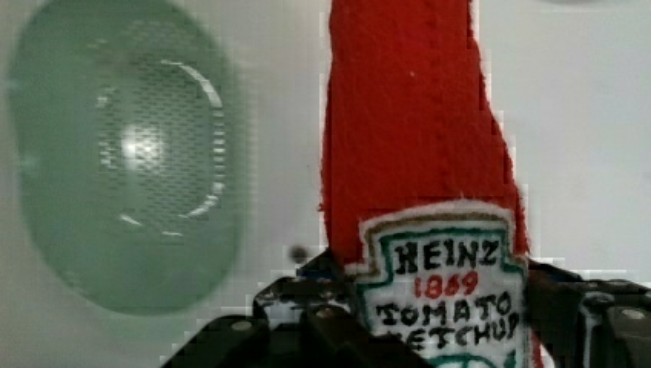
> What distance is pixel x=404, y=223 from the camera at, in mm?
134mm
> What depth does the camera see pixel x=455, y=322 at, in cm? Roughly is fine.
14cm
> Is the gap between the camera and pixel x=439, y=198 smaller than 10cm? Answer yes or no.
No
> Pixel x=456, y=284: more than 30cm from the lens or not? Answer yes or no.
No
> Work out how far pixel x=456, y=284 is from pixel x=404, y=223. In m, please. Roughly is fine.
0.02m
